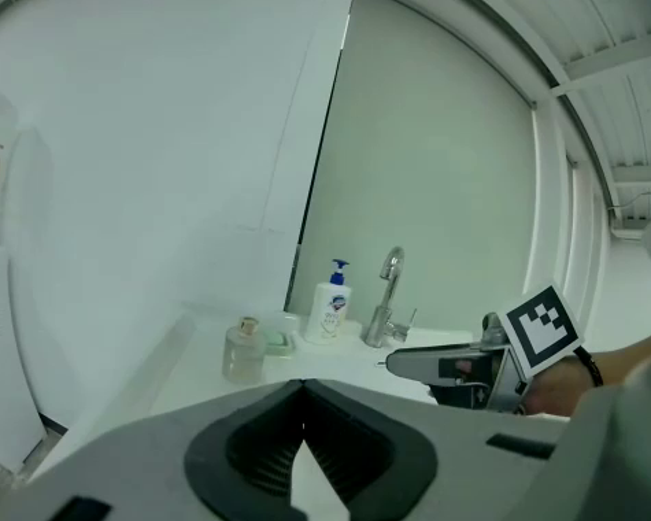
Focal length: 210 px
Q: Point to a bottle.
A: [246, 348]
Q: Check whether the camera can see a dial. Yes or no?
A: no
